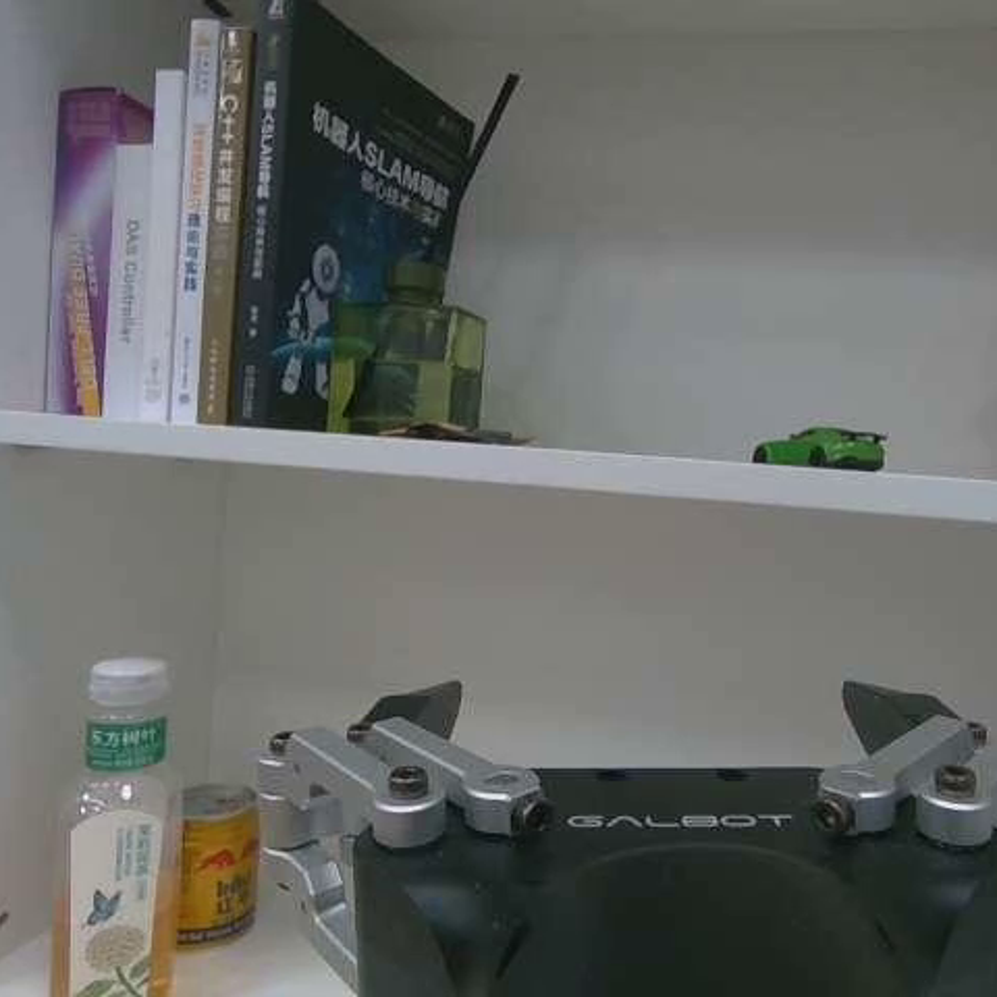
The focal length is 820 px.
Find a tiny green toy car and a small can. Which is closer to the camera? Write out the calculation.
Tiny green toy car: pixel (819, 447), depth ≈ 41.9 cm
Small can: pixel (214, 865), depth ≈ 52.8 cm
Depths: 41.9 < 52.8
Closer: tiny green toy car
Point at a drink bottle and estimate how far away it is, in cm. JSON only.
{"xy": [115, 831], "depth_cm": 45.0}
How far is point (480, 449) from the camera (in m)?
0.392
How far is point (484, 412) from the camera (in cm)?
64.1
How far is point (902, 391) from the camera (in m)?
0.578
